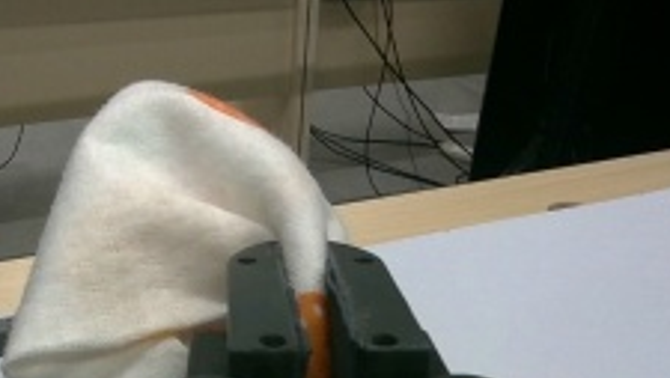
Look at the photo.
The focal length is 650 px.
Please give distance of the surface at (549,58) from the cloth @ (144,233).
A: 158 centimeters
B: 101 centimeters
C: 64 centimeters
D: 247 centimeters
A
Estimate the distance that separates the surface at (653,305) and the surface at (498,162).
A: 513 centimeters
B: 257 centimeters
C: 64 centimeters
D: 128 centimeters
D
Say how much deeper the surface at (653,305) sits than the cloth @ (144,233).
A: 56 centimeters
B: 35 centimeters
C: 91 centimeters
B
Give me the depth of the surface at (608,212).
A: 36 centimeters
B: 154 centimeters
C: 59 centimeters
D: 95 centimeters
C
Could you estimate how far the surface at (498,162) is from the camera?
A: 51 centimeters
B: 115 centimeters
C: 172 centimeters
D: 77 centimeters
C
I want to know how far the surface at (498,224) is from the camera.
A: 55 centimeters
B: 140 centimeters
C: 88 centimeters
A
In this picture, how far from the camera is the surface at (549,58)?
A: 261 centimeters
B: 158 centimeters
B
How far away from the viewer does the surface at (552,129) sit?
A: 417 centimeters
B: 161 centimeters
C: 259 centimeters
D: 100 centimeters
B
